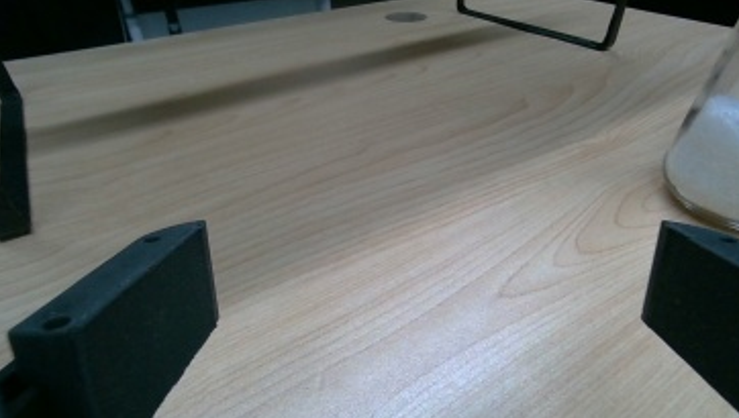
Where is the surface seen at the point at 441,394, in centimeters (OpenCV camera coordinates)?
(1.9, 4.9, 11.5)

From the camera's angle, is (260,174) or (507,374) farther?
(260,174)

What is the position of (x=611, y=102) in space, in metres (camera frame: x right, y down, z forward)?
(0.150, -0.066, 0.268)

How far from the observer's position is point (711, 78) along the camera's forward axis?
0.161 metres

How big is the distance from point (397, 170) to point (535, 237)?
0.245ft

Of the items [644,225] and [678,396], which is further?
[644,225]

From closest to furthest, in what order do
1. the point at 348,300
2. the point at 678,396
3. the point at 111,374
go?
the point at 111,374
the point at 678,396
the point at 348,300

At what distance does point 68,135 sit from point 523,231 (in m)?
0.249

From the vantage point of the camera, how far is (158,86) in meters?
0.313

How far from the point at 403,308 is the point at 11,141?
231 millimetres

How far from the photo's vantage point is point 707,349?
70mm

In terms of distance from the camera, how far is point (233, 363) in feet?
0.414

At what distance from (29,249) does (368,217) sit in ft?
0.429

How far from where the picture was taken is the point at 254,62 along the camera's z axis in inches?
13.70

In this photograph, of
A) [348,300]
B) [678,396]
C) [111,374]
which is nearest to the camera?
[111,374]

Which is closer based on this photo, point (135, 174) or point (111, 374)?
point (111, 374)

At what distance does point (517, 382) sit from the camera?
117 mm

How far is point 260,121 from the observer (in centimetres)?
26.3

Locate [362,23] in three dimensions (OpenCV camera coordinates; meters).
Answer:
(-0.007, -0.181, 0.432)

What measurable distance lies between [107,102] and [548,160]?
27.2 cm

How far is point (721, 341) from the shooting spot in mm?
68

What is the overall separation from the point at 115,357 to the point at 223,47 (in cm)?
36.9

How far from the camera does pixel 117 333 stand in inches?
2.44
